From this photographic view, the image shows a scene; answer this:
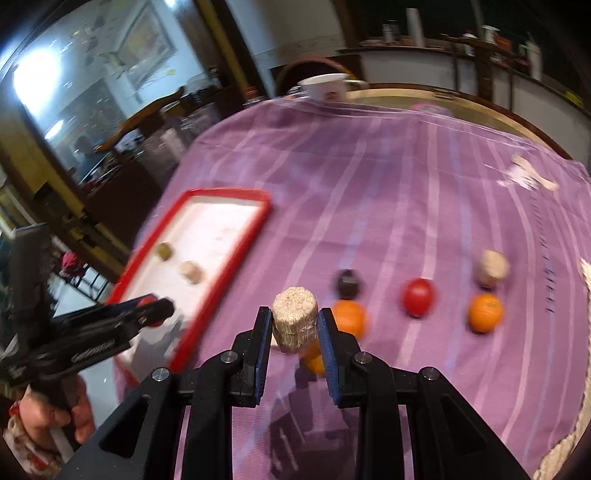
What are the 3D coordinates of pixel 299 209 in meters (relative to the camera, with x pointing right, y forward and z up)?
(0.010, 0.288, 0.058)

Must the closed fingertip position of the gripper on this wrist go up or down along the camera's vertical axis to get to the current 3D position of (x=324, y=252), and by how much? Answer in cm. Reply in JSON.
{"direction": "up", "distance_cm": 3.9}

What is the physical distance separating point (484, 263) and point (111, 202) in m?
1.413

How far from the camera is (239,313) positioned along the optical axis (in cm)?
22.9

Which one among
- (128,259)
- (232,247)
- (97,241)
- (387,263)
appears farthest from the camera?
(128,259)

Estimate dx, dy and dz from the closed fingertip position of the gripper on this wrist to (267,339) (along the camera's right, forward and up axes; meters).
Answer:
(-0.012, -0.034, -0.001)

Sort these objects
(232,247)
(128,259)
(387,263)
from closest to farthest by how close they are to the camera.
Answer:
1. (387,263)
2. (232,247)
3. (128,259)

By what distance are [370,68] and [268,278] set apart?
159.4 centimetres

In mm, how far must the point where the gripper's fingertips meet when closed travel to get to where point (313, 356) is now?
51

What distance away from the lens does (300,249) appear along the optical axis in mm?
252

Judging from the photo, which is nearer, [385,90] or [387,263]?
[387,263]

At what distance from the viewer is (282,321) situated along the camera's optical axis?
0.112 metres

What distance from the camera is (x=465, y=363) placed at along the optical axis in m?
0.131

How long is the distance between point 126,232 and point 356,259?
132.5 centimetres

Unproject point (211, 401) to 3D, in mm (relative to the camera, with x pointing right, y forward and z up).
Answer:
(-24, 55, -44)

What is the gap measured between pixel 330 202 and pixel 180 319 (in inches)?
9.38

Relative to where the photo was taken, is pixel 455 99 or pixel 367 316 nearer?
pixel 367 316

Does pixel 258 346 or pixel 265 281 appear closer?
pixel 258 346

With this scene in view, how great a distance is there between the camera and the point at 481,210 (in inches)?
7.96

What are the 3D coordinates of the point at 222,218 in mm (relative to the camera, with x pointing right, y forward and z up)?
(-107, 335, 56)

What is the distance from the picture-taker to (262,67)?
144.5 cm

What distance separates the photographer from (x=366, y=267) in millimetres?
215

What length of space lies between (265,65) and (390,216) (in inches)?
77.85

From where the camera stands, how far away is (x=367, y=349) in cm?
17.0

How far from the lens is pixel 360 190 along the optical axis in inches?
10.93

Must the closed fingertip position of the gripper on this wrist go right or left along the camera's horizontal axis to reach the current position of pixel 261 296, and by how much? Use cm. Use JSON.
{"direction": "left", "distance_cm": 3.3}

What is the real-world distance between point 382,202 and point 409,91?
659 mm
